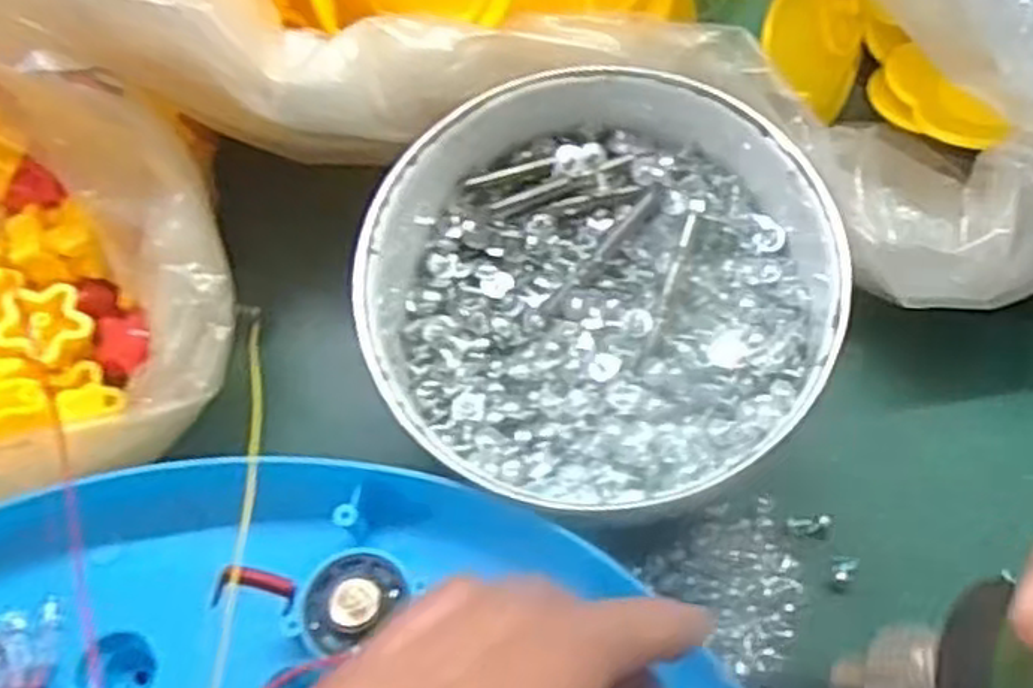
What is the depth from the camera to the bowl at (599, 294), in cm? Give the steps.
Edges: (349, 294), (852, 294)
True size across the view ≈ 16.2 cm
Size in the image = 852 - 349 = 503 px
Focal length ≈ 990 px
Distance = focal length × true size / size in the image = 990 × 16.2 / 503 = 31.9 cm
